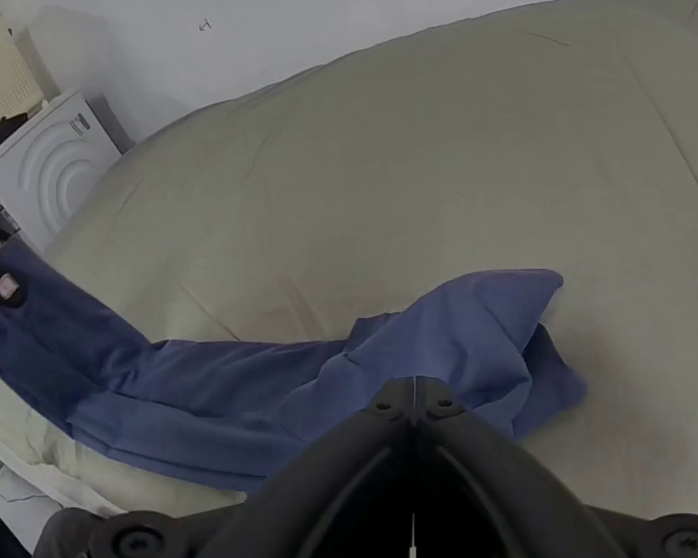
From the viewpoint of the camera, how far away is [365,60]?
0.89 metres

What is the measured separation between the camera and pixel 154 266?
59.9 cm

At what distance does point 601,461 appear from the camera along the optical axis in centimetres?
19.9

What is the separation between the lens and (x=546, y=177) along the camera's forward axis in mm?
366

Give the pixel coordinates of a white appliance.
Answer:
[53, 168]

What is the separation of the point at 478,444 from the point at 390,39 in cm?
124.3

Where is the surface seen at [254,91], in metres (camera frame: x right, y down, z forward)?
(-0.318, -0.581, 1.167)

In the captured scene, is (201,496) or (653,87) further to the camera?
(653,87)

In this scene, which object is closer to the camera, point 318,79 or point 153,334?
point 153,334

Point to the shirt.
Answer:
(252, 388)

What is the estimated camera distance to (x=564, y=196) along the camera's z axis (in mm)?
341

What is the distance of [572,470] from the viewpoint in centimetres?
20.5

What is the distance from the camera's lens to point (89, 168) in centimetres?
132.8

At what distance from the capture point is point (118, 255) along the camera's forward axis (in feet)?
2.32

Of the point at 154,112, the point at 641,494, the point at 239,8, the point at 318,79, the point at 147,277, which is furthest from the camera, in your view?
the point at 154,112

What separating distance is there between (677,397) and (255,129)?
864 mm

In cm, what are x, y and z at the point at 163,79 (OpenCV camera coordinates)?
(-74.5, -72.5, 131.8)

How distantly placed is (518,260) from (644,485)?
0.21 m

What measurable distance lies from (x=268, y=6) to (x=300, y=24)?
0.400ft
